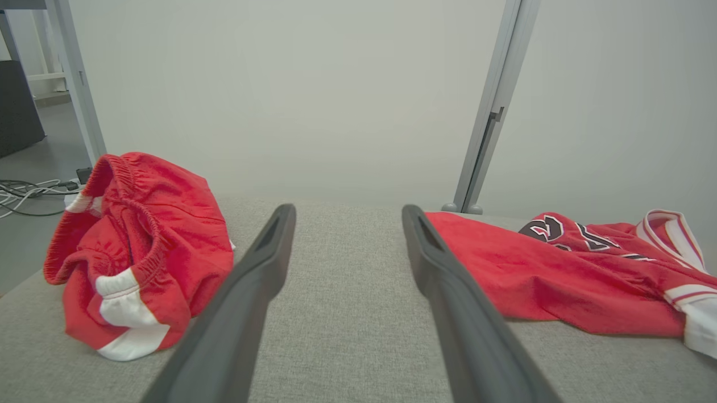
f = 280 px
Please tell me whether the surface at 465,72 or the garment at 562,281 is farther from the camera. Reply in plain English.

My answer is the surface at 465,72.

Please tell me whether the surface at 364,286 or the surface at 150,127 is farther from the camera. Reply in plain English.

My answer is the surface at 150,127.

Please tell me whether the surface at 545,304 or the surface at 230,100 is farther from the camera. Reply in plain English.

My answer is the surface at 230,100.

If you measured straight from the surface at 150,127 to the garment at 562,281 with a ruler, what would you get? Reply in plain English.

Roughly 91.5 centimeters.

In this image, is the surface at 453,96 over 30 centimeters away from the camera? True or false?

true

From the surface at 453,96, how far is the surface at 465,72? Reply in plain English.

Best guess: 5.5 centimeters.

